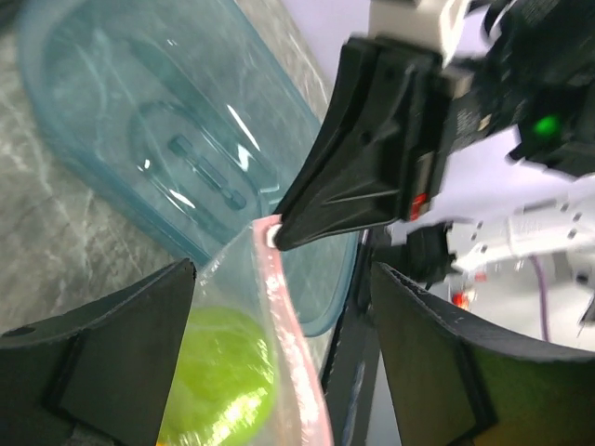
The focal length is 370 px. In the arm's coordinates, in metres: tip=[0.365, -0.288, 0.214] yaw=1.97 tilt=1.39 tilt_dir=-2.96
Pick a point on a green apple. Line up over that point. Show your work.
Green apple: at (221, 394)
Going straight down, the gripper lands at: (85, 316)
Gap right in the image: about 0.024 m
Gap up in the image: about -0.049 m
Image right, in the arm's axes = (cos(yaw), sin(yaw)) = (cos(1.97), sin(1.97)) = (-0.389, 0.921)
Image up, in the arm's axes = (-sin(yaw), cos(yaw)) = (-0.921, -0.389)
Move = gap right * image right + gap up * image up = 0.024 * (-0.389, 0.921) + (-0.049) * (-0.921, -0.389) = (0.036, 0.041) m
New position = tip + move = (0.365, -0.288) + (0.036, 0.041) = (0.401, -0.247) m
Distance to move = sqrt(0.036^2 + 0.041^2) = 0.055 m
Lined up already (within 0.02 m)? 0.055 >= 0.02, so no
